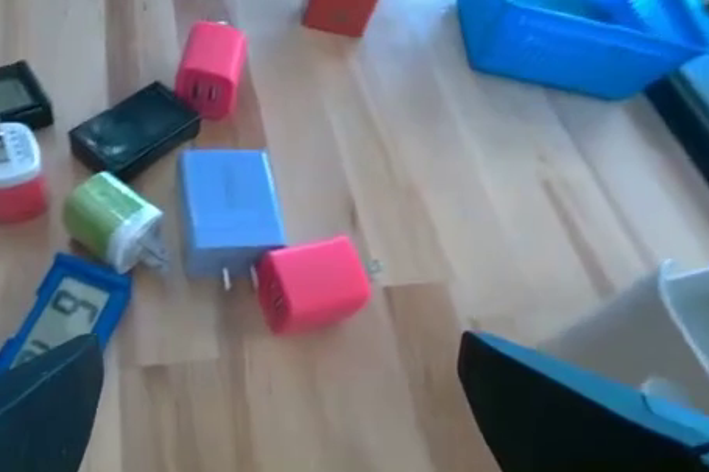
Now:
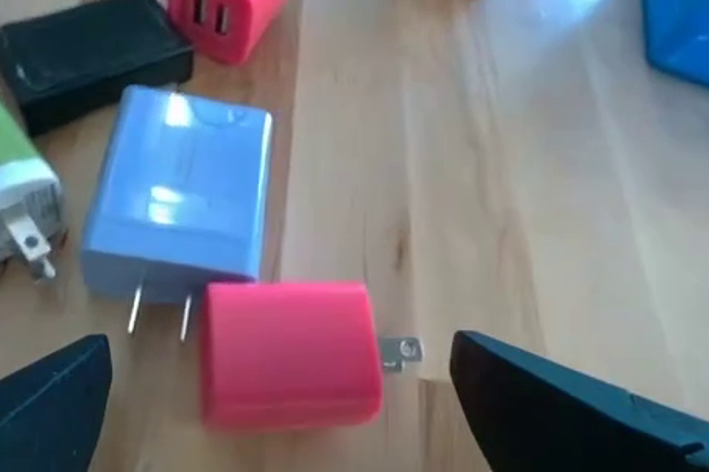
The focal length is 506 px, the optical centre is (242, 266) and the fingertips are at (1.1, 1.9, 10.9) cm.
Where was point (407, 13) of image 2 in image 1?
[316, 59]
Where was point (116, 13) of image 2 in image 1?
[149, 102]
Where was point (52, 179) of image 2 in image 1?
[160, 214]
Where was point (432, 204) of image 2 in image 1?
[364, 186]
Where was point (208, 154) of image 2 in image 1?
[238, 182]
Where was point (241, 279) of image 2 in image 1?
[280, 247]
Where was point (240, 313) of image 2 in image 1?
[289, 265]
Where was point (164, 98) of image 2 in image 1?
[205, 154]
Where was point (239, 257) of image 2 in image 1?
[274, 235]
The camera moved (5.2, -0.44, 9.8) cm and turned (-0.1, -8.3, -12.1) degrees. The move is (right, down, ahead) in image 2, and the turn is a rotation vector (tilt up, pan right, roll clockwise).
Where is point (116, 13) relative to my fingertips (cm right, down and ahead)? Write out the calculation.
Same point in image 1: (149, 102)
Lens distortion: small
Corrected for the turn = (149, 102) rotated by (0.1, 8.3, 12.1) degrees = (259, 95)
Disparity in x = 259 - 116 = 143 px
Pixels from centre = 259 - 242 = 17 px
Depth = (focal length × move right - pixels from centre × move ahead) / disparity = (506 × 5.2 - 17 × 9.8) / 143 = (2631.2 - 166.6) / 143 = 2464.6 / 143 = 17.2 cm
Right of the camera = (x - centre x) × depth / focal length = (116 - 242) × 17.2 / 506 = -4.3 cm
Down from the camera = (y - centre y) × depth / focal length = (13 - 266) × 17.2 / 506 = -8.6 cm
Offset = (right, down, depth) - fingertips = (-4.3, -8.6, 17.2) - (1.1, 1.9, 10.9) = (-5.4, -10.5, 6.3) cm
Between the fingers? no
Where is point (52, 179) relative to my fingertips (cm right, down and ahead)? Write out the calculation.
Same point in image 1: (160, 214)
Lens distortion: small
Corrected for the turn = (160, 214) rotated by (0.1, 8.3, 12.1) degrees = (246, 206)
Disparity in x = 246 - 52 = 194 px
Pixels from centre = 246 - 242 = 4 px
Depth = (focal length × move right - pixels from centre × move ahead) / disparity = (506 × 5.2 - 4 × 9.8) / 194 = (2631.2 - 39.2) / 194 = 2592 / 194 = 13.4 cm
Right of the camera = (x - centre x) × depth / focal length = (52 - 242) × 13.4 / 506 = -5.0 cm
Down from the camera = (y - centre y) × depth / focal length = (179 - 266) × 13.4 / 506 = -2.3 cm
Offset = (right, down, depth) - fingertips = (-5.0, -2.3, 13.4) - (1.1, 1.9, 10.9) = (-6.1, -4.2, 2.5) cm
Between the fingers? no
